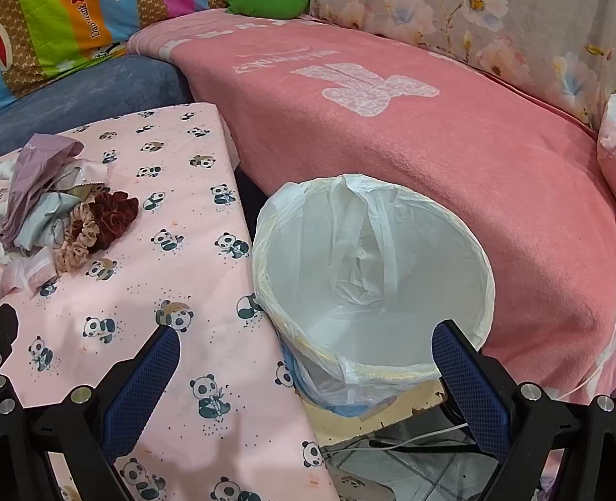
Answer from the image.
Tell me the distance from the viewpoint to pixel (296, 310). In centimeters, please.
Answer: ~44.8 cm.
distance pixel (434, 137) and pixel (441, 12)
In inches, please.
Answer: ~26.2 in.
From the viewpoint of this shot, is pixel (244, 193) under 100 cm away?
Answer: Yes.
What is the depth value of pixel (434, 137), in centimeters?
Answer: ~41.5 cm.
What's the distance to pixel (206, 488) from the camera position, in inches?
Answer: ~6.3 in.
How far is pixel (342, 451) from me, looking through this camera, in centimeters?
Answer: ~78.2 cm.
